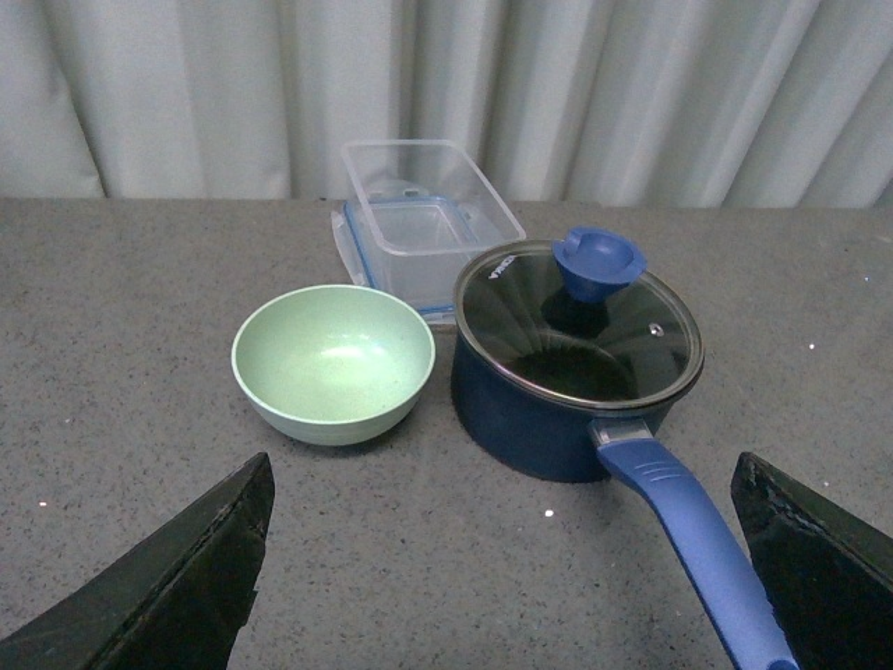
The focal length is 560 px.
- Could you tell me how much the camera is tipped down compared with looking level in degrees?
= 40
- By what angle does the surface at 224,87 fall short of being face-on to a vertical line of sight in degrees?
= 86
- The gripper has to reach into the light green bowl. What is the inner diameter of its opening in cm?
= 12.5
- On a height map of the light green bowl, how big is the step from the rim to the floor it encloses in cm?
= 5.2
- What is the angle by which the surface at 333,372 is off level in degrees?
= 16
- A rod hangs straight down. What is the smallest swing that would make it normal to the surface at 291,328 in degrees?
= 66
